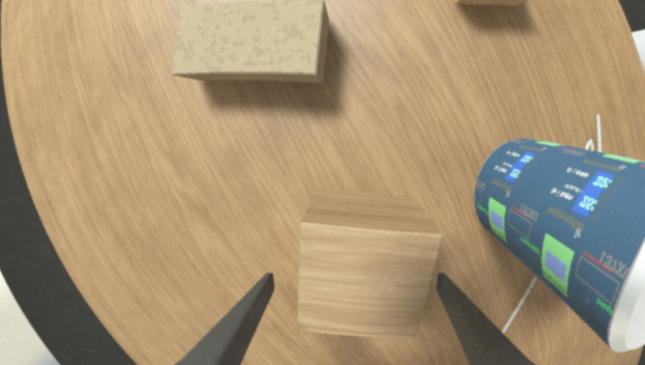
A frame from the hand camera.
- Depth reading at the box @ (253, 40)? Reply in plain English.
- I'd estimate 4.7 inches.
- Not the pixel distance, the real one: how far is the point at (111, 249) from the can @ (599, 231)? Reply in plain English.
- It comes to 11.9 inches.
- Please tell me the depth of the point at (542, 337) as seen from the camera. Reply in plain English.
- Close to 7.0 inches.
